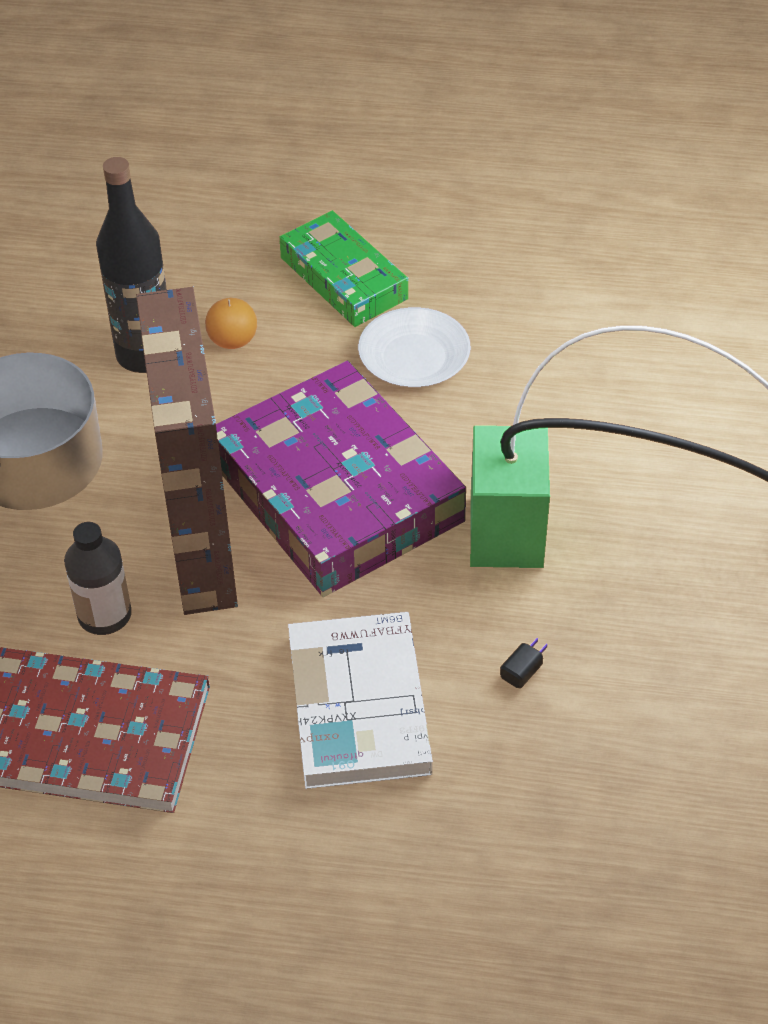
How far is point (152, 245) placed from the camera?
2142 mm

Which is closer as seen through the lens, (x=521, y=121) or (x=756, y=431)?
(x=756, y=431)

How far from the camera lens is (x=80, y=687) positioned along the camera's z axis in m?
1.941

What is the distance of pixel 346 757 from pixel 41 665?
355mm

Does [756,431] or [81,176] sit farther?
[81,176]

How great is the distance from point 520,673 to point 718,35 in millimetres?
1234

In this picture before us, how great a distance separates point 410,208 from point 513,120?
0.242m

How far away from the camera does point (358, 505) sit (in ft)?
6.718

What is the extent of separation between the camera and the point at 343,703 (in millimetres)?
1918

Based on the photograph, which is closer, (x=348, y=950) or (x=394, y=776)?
(x=348, y=950)

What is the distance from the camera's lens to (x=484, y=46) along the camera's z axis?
106.61 inches

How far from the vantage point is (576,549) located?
208.5 centimetres

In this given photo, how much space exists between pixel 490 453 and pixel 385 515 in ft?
0.456

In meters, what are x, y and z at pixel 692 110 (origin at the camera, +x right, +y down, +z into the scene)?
(0.445, -0.579, 2.604)

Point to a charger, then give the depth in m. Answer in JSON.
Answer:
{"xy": [522, 664], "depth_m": 1.951}

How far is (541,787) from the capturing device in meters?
1.881

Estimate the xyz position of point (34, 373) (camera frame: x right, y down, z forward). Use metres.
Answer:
(-0.424, -0.168, 2.188)

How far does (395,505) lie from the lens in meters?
2.047
